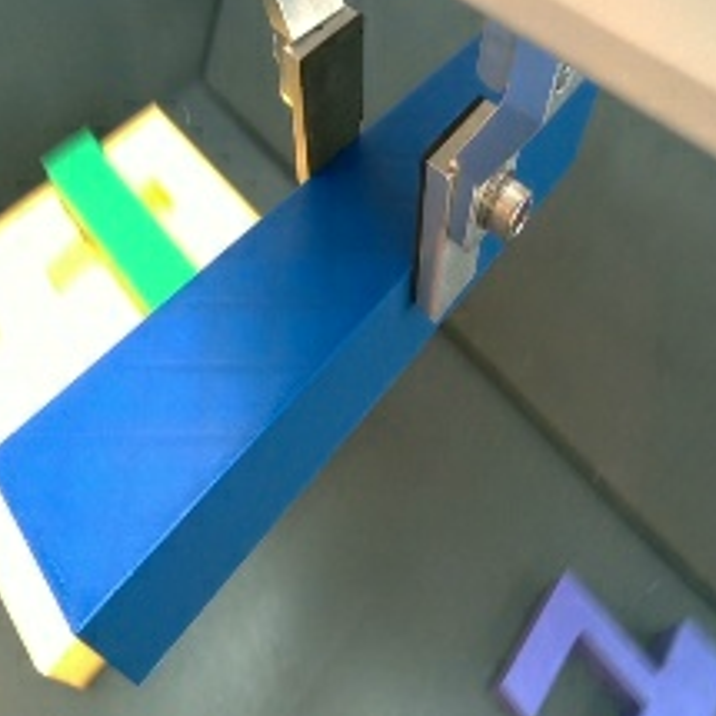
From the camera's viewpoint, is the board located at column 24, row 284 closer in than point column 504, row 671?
Nope

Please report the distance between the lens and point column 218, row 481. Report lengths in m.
It's about 0.114 metres away.

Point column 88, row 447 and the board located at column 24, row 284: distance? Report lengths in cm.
Roughly 29.7 centimetres.

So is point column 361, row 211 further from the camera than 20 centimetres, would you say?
Nope

